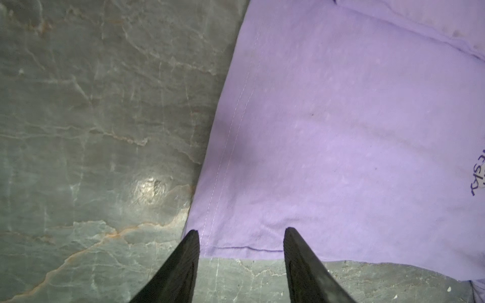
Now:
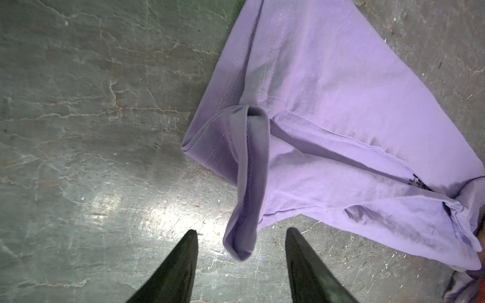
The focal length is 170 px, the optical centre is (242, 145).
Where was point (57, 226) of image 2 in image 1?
[121, 72]
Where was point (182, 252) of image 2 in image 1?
on the gripper
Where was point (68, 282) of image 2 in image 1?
[131, 138]
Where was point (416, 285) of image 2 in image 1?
out of view
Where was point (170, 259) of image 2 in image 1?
on the gripper
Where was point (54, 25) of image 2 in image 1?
out of view
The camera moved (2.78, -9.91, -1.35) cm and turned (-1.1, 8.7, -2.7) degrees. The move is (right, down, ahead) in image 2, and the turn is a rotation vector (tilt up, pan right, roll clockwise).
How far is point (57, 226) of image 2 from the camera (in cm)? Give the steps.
Match in image 1: (121, 72)
Lens distortion: small
Without the rotation = (121, 72) rotated by (1.1, -8.7, 2.7) degrees = (80, 51)
Disparity in y = 51 - 226 = -175 px
Pixels from centre = 51 - 145 = -94 px
Depth = (focal length · move down - pixels from centre · move ahead) / disparity = (170 · (-9.91) - (-94) · (-1.35)) / (-175) = (-1684.7 - 126.9) / (-175) = -1811.6 / (-175) = 10.4 cm
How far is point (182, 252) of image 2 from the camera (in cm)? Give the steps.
Match in image 1: it moves with the camera, so can't triangulate
Depth ≈ 7.7 cm
